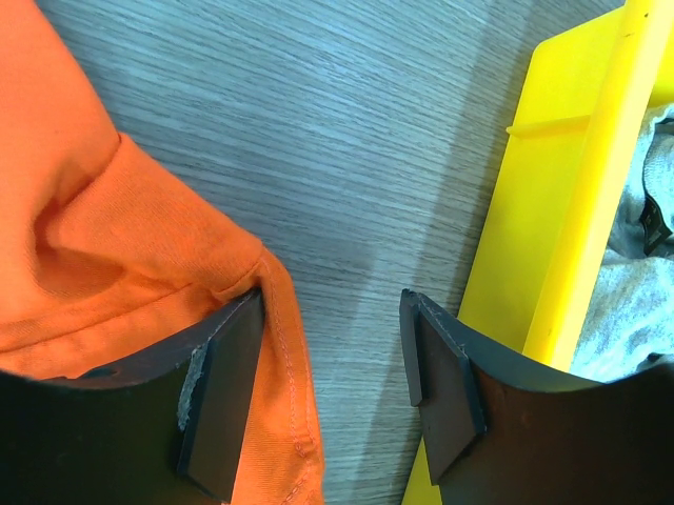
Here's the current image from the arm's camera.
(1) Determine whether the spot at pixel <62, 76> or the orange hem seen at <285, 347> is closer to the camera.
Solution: The spot at pixel <62, 76>
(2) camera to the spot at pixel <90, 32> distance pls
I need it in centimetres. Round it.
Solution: About 12cm
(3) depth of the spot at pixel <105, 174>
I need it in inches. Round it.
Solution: About 5in
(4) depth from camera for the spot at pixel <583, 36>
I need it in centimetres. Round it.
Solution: About 16cm
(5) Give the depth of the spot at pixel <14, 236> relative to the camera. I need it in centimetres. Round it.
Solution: About 12cm
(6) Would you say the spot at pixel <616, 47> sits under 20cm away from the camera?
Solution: Yes
